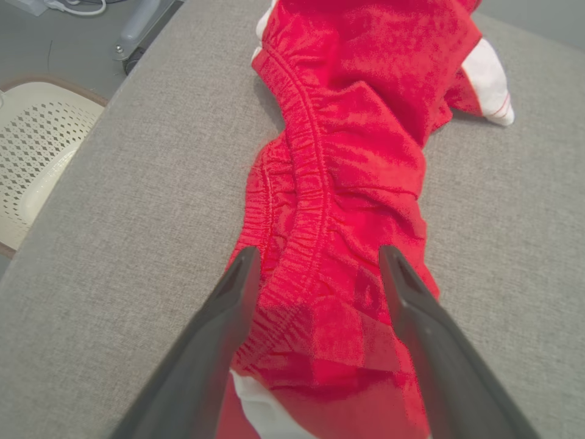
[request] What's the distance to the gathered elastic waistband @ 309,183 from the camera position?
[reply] 5.7 in.
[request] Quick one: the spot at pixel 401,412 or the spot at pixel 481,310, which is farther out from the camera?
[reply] The spot at pixel 481,310.
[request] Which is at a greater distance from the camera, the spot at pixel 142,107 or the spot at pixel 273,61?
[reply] The spot at pixel 142,107.
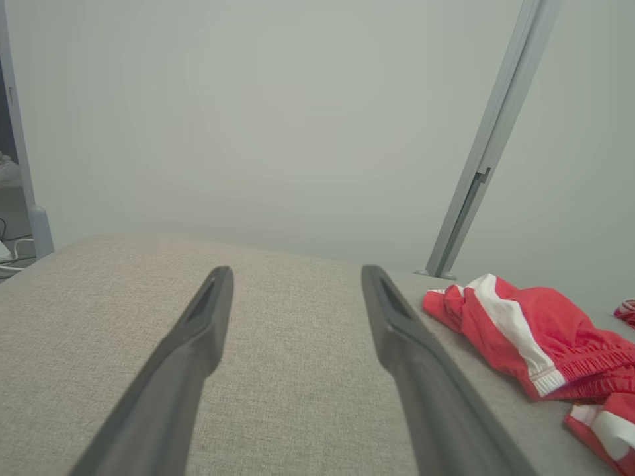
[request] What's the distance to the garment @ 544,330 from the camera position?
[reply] 12.4 in.
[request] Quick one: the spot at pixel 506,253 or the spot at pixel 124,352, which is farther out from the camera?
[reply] The spot at pixel 506,253.
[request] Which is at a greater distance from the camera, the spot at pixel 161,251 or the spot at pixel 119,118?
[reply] The spot at pixel 119,118.
